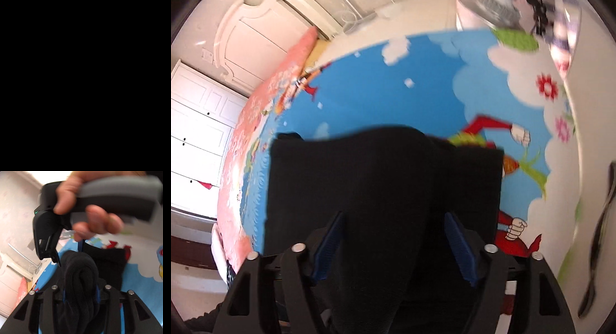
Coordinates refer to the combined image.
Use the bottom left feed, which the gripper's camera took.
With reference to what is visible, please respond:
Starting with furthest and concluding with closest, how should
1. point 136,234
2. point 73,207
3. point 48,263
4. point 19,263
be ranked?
point 19,263 → point 48,263 → point 136,234 → point 73,207

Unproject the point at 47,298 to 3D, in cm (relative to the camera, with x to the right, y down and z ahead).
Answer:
(-3.1, 4.2, 5.6)

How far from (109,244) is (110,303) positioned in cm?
22.4

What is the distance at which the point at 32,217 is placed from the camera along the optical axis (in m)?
0.644

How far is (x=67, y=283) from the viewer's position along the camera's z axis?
0.268ft

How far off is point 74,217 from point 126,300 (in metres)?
0.111

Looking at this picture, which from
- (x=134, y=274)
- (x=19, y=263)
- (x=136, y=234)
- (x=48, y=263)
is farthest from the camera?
(x=19, y=263)

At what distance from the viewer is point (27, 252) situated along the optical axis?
0.727 meters

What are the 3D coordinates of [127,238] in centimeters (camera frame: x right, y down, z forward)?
(14.8, -4.7, 21.5)

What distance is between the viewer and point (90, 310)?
8.0 centimetres

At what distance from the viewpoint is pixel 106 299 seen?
6.3cm

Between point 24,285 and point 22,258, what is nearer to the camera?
point 24,285

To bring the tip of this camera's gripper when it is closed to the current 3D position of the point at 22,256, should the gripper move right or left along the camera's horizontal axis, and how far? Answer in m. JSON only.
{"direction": "left", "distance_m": 0.626}

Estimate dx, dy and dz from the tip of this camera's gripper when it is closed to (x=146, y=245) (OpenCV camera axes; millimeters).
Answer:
(175, -56, 25)

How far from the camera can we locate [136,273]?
0.456ft

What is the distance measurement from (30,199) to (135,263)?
1.002 meters

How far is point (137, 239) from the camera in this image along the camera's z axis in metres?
0.186

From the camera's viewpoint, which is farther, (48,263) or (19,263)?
(19,263)

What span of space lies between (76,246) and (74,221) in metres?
0.305

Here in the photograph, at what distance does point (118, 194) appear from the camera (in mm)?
43

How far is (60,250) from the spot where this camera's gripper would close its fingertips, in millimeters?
393

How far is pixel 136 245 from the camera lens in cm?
17.8

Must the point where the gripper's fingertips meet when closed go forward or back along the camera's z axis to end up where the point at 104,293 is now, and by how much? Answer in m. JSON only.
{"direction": "back", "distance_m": 0.058}

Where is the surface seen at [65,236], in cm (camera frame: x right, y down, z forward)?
(-13.0, -12.8, 59.3)

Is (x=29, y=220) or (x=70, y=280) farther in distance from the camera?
(x=29, y=220)

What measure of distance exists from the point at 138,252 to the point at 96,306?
6.68 inches
